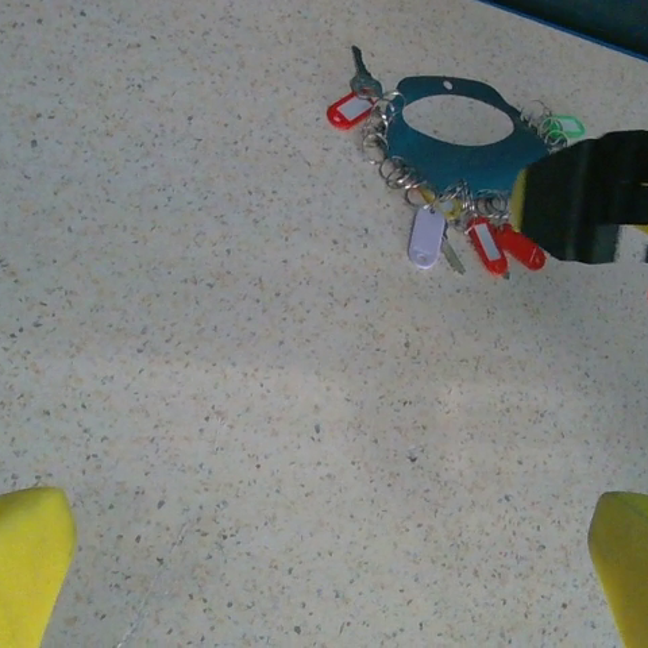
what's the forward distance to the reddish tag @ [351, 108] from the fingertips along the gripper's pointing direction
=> 0.357 metres
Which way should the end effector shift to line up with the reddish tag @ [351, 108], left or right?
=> right
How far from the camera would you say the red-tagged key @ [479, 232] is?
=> 0.398 metres
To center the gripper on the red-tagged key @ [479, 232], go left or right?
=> right
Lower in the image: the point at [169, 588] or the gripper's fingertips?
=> the point at [169, 588]
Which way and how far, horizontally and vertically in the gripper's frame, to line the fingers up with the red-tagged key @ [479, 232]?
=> right: 0.112 metres and down: 0.047 metres
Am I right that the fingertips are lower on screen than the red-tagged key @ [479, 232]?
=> yes
